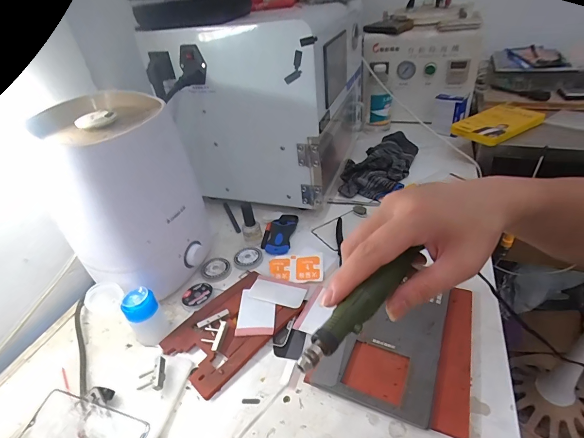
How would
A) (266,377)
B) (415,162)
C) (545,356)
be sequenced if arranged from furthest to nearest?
1. (545,356)
2. (415,162)
3. (266,377)

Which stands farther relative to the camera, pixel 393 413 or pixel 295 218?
pixel 295 218

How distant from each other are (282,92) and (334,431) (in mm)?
440

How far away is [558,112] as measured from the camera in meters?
0.76

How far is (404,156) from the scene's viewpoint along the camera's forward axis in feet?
2.42

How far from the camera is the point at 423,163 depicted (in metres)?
0.76

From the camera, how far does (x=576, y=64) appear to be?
0.75 m

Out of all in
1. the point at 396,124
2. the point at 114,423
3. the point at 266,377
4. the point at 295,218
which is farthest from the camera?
the point at 396,124

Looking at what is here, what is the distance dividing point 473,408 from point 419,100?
0.82m

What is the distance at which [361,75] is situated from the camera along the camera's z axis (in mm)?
858

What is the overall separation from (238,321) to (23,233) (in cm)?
32.0

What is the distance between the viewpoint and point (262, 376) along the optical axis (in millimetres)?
399

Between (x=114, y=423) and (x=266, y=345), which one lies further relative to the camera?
(x=266, y=345)

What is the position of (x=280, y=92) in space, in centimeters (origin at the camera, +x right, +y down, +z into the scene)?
(-1.8, -19.0, 50.4)

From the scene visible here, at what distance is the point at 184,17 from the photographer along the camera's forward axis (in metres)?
0.51

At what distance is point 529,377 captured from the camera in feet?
3.30

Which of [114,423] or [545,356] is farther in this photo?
[545,356]

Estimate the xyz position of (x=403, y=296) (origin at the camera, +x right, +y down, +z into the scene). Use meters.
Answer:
(0.078, 0.055, 0.237)

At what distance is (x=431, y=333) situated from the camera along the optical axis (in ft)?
1.32

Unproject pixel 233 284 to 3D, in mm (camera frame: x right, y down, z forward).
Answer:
(-90, 101, 520)

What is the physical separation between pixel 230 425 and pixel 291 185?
37.9 centimetres

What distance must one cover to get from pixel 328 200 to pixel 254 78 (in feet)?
0.90

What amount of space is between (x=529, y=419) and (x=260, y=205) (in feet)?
3.18
